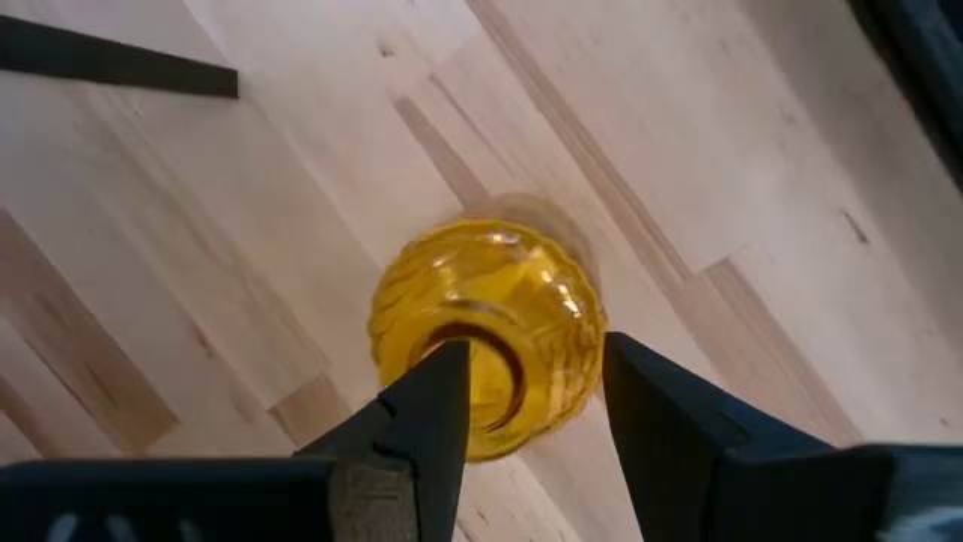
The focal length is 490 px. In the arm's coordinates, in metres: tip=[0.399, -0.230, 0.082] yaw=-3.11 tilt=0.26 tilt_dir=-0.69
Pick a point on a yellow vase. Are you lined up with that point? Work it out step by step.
Yellow vase: pixel (489, 283)
Going straight down, the gripper lands at: (539, 354)
Error right in the image ≈ -0.011 m
Error up in the image ≈ 0.016 m
Image right, in the arm's axes = (cos(yaw), sin(yaw)) = (cos(-3.11), sin(-3.11)) = (-1.000, -0.032)
Image up, in the arm's axes = (-sin(yaw), cos(yaw)) = (0.032, -1.000)
Move = error right × image right + error up × image up = -0.011 × (-1.000, -0.032) + 0.016 × (0.032, -1.000) = (0.012, -0.016) m
Target = tip + move = (0.399, -0.230) + (0.012, -0.016) = (0.411, -0.246) m
Distance to move = √(0.012² + (-0.016)²) = 0.02000 m
Lined up (within 0.02 m)? 0.02000 ≥ 0.02, so no
